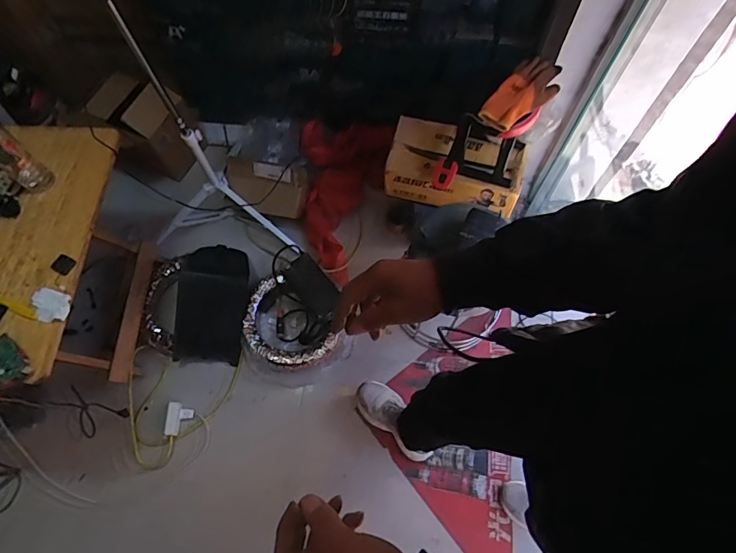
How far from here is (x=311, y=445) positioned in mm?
1415

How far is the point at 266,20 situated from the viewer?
142.3 centimetres

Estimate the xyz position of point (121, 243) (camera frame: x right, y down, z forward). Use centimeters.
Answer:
(-79.4, -10.8, 148.4)

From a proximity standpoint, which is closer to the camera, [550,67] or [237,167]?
[550,67]

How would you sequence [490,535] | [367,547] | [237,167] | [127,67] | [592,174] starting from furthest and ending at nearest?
[592,174], [127,67], [237,167], [490,535], [367,547]

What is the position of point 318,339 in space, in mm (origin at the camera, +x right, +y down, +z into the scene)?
(-158, 201, 1463)

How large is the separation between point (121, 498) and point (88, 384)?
0.349 m

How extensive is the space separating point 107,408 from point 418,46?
1.445 metres

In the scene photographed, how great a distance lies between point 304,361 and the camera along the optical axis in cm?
143.3

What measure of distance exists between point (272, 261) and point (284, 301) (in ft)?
0.572

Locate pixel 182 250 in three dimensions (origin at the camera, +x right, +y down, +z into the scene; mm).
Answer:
(-642, -90, 1594)

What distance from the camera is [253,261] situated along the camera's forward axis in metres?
1.632

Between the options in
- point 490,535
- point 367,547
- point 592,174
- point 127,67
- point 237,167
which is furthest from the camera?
point 592,174

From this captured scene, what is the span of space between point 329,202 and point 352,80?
44.3 cm

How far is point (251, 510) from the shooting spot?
1347 millimetres

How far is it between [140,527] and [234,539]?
27.1 centimetres

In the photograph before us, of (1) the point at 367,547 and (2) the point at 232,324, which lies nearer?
(1) the point at 367,547

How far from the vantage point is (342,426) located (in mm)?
1422

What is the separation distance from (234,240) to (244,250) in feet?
0.155

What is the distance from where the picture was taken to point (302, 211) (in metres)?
1.598

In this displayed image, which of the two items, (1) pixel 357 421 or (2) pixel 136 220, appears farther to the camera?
(2) pixel 136 220

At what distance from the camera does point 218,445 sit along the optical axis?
1403 millimetres

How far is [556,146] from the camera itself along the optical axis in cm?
143.0
